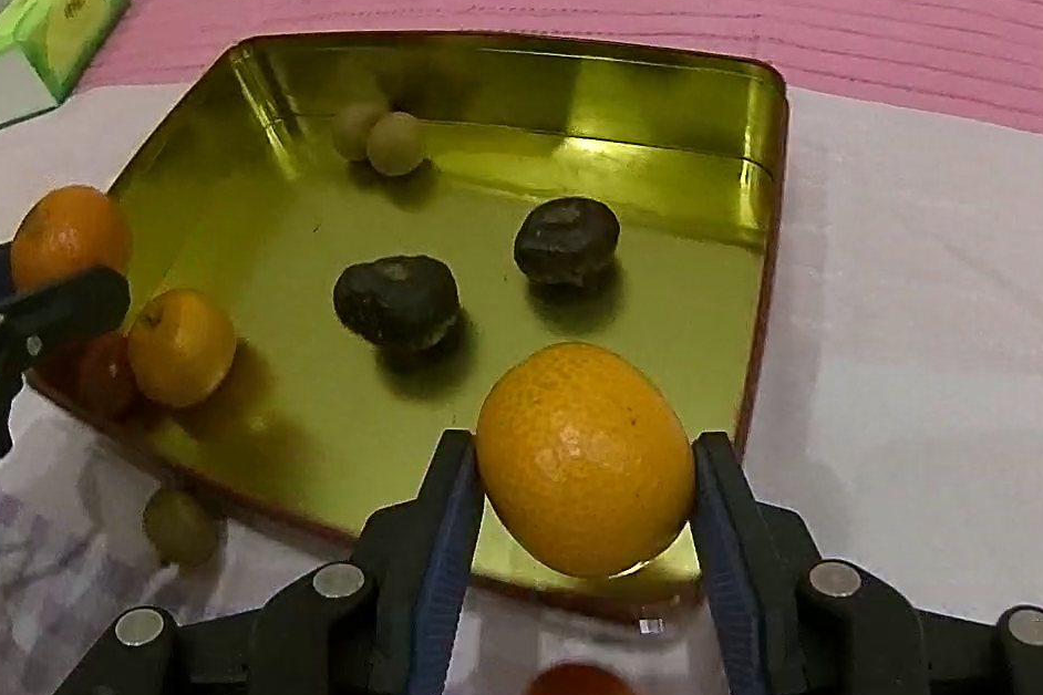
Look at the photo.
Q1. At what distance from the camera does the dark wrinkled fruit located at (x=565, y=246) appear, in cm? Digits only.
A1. 20.8

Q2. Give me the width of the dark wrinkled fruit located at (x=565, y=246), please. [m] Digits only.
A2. 0.032

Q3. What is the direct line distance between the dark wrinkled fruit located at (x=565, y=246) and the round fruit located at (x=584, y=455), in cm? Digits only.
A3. 11.2

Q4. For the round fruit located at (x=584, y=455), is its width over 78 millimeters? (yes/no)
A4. No

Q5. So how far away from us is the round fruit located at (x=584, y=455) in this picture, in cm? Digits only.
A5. 10.3

